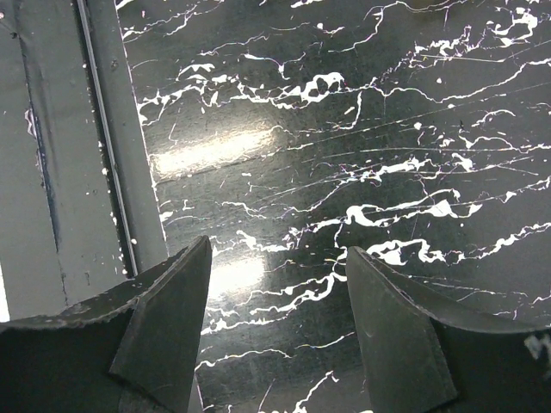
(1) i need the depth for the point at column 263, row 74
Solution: Looks like 32.6 centimeters.
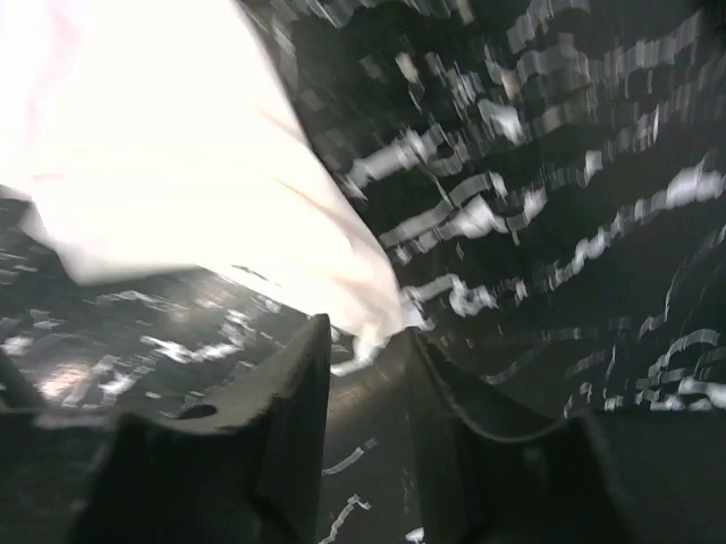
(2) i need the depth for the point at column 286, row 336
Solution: Looks like 24.0 centimeters.
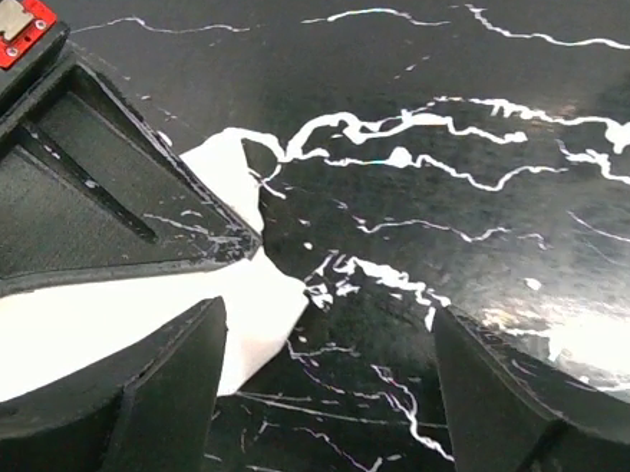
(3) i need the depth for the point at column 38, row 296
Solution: Looks like 22.0 centimeters.
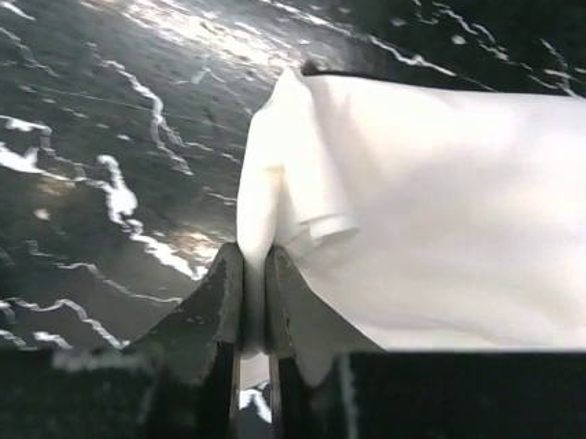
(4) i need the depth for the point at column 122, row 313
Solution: Looks like 18.7 centimeters.
